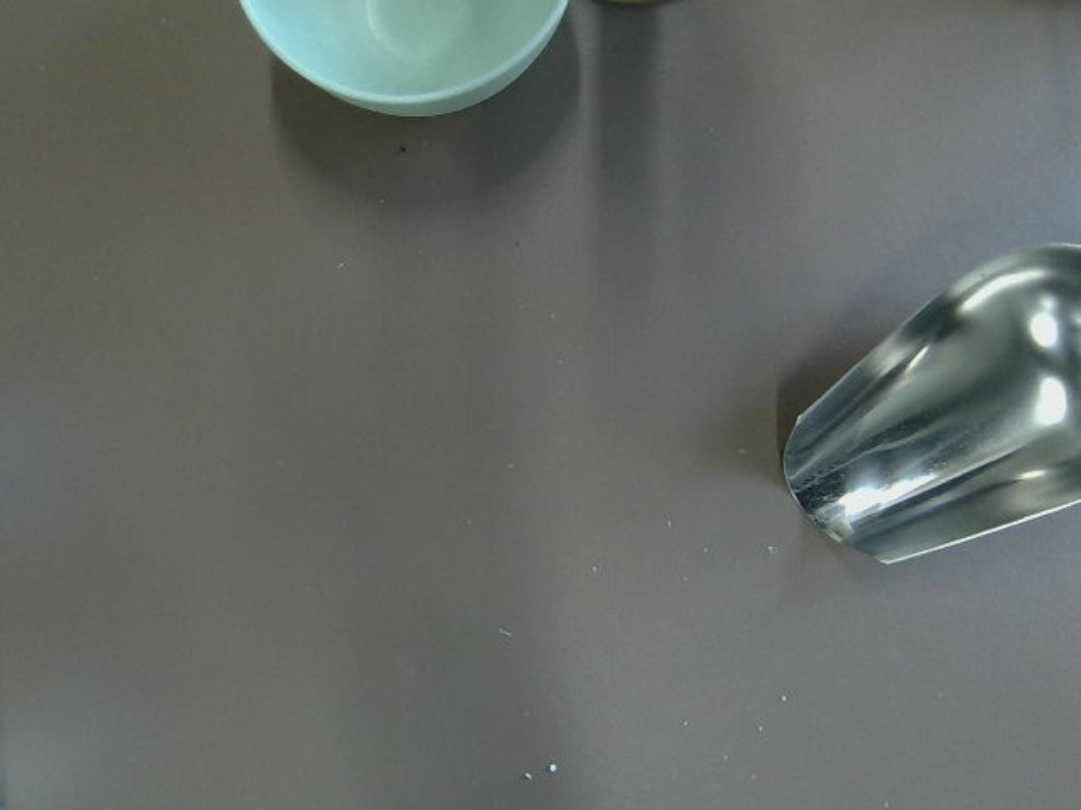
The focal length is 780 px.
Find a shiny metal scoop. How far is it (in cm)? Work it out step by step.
Position in the image: (943, 442)
Opposite edges: (916, 314), (989, 530)
Size in the image = √((989 − 916)² + (530 − 314)²) = 228 px
Physical size ≈ 9.2 cm
Distance = focal length × physical size ÷ size in the image = 780 × 9.2 ÷ 228 = 31.5 cm
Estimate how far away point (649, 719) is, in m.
0.333
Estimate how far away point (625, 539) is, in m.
0.335
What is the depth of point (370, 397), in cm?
34.1
